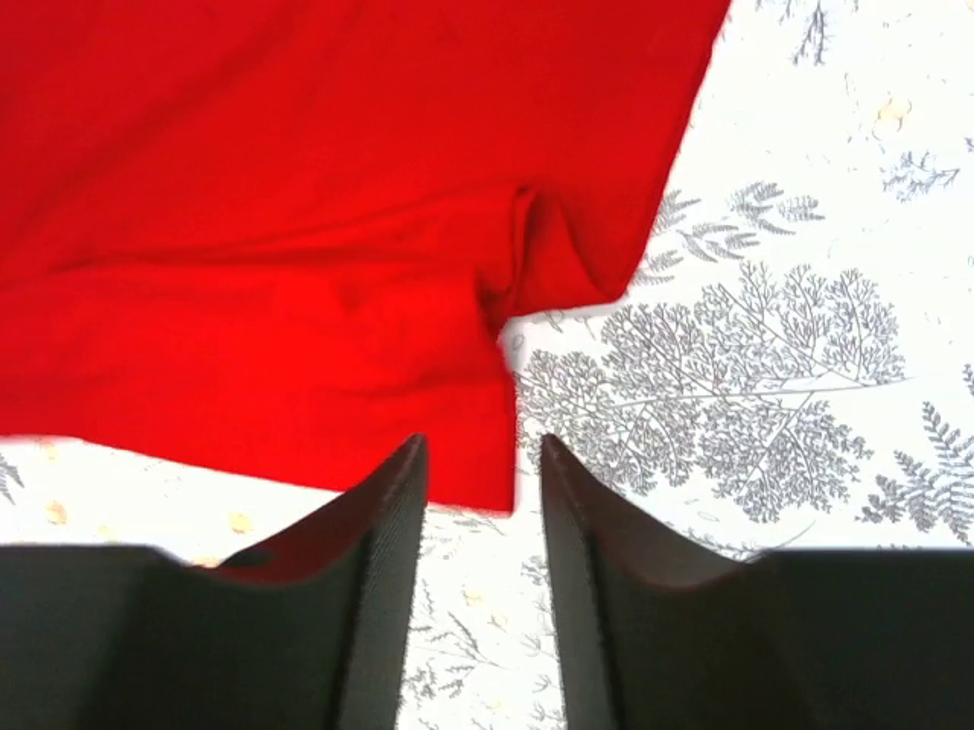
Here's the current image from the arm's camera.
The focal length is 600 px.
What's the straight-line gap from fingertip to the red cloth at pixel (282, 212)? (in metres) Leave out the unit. 0.166
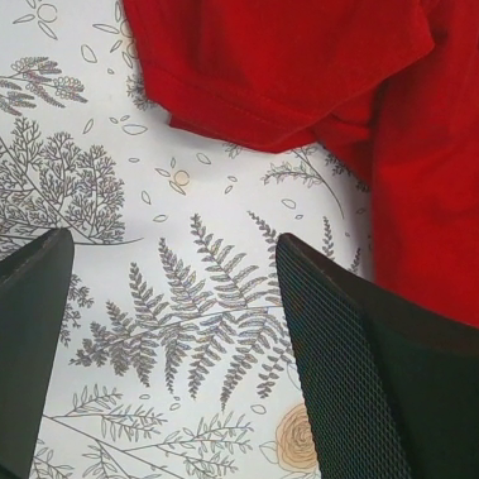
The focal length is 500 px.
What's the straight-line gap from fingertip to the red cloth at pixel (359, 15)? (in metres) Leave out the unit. 0.111
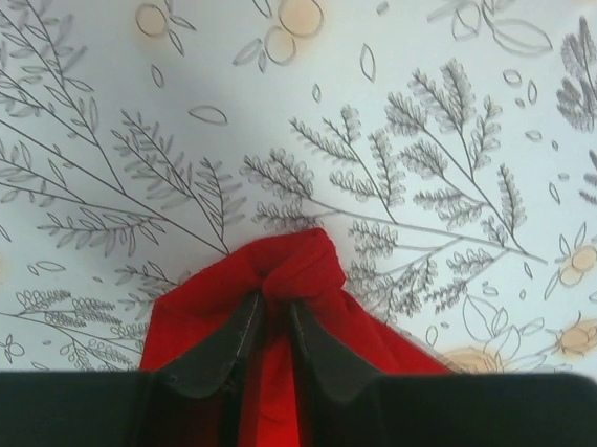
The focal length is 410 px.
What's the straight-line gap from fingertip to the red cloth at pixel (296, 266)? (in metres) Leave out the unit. 0.018
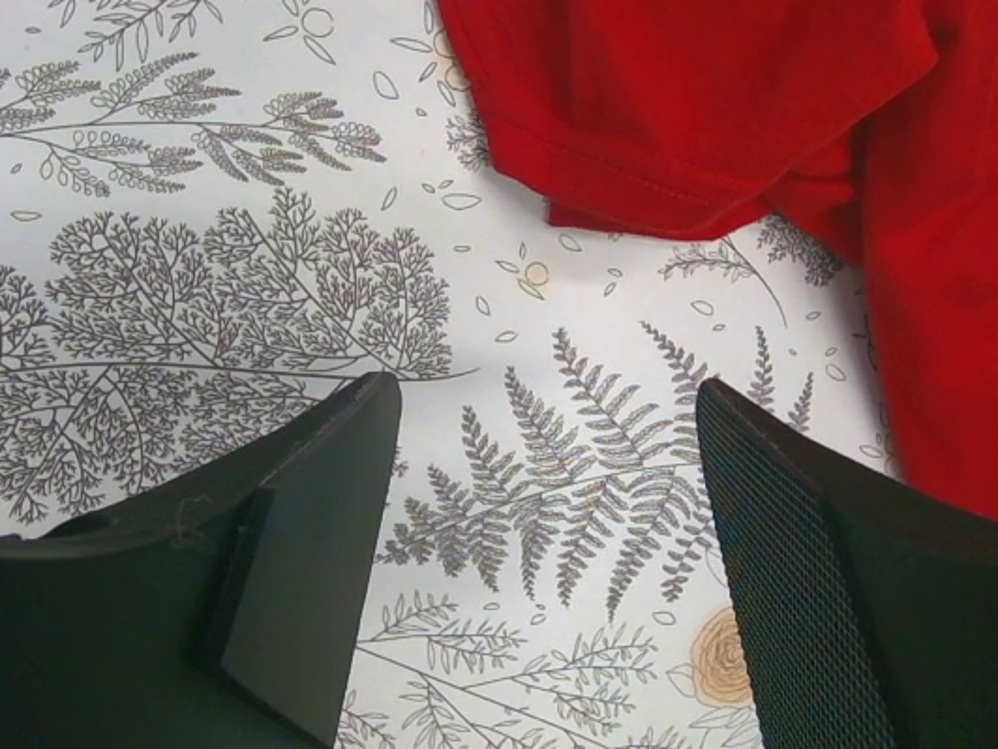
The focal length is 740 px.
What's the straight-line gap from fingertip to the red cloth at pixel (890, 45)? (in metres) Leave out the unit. 0.113
